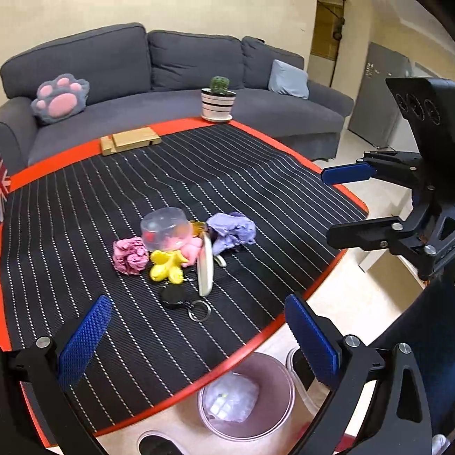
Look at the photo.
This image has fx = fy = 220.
which one closer to camera, the potted cactus located at (218, 99) or the crumpled purple wad located at (231, 231)?
the crumpled purple wad
Not the length, the width: how wide is the crumpled pink wad located at (129, 254)?
about 3.7 centimetres
Looking at this photo, what's the depth of the pink bin located at (245, 396)?
about 46.3 centimetres
Find the real distance, not the image one, between the pink bin located at (245, 396) and the yellow toy located at (167, 267).
about 50.5 centimetres
